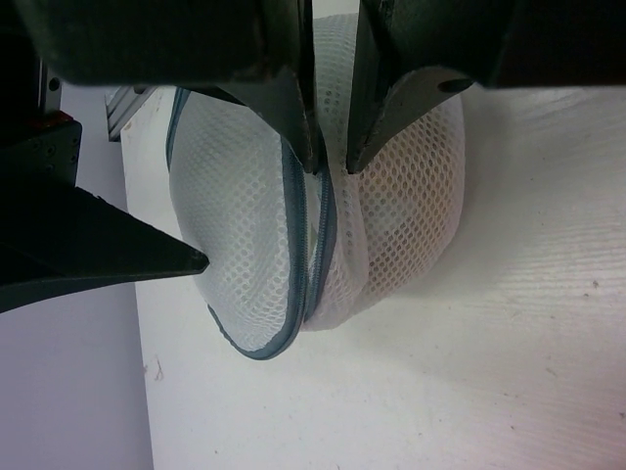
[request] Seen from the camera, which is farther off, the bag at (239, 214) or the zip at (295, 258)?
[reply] the bag
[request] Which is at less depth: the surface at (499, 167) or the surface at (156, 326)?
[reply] the surface at (499, 167)
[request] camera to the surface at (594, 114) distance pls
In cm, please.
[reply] 16.7cm
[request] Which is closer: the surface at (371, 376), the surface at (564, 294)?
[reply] the surface at (564, 294)
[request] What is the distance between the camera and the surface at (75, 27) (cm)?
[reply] 3.1cm
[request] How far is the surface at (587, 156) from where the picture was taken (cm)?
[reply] 17.0cm
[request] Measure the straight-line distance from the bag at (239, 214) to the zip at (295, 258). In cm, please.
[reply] 3.8cm
